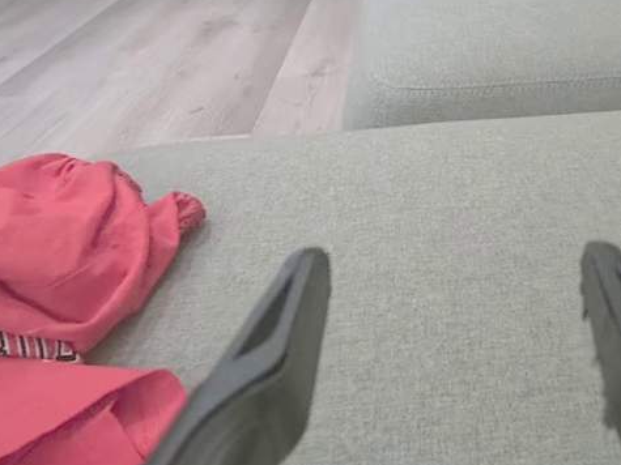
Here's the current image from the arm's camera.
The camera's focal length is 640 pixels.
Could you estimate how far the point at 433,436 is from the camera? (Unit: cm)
Looks like 23.3 cm.
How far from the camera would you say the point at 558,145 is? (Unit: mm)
That's 397 mm.
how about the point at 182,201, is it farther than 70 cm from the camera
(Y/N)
N
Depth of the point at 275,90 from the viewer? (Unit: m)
Approximately 1.574 m.
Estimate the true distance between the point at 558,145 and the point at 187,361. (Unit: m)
My estimate is 0.262 m.
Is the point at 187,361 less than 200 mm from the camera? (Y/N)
N
